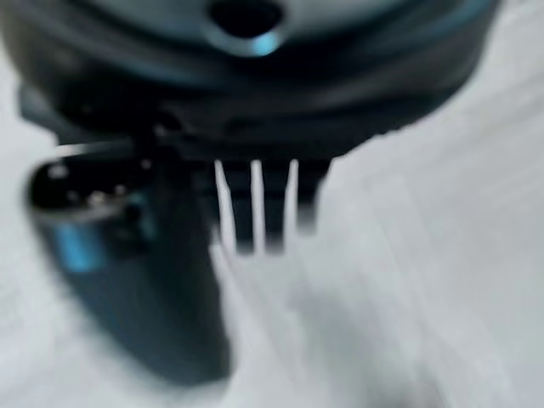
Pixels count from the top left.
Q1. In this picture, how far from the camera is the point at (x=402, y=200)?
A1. about 0.526 m

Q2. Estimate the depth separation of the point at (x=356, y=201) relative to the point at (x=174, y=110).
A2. about 0.480 m

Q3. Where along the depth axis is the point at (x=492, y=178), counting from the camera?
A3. about 0.511 m

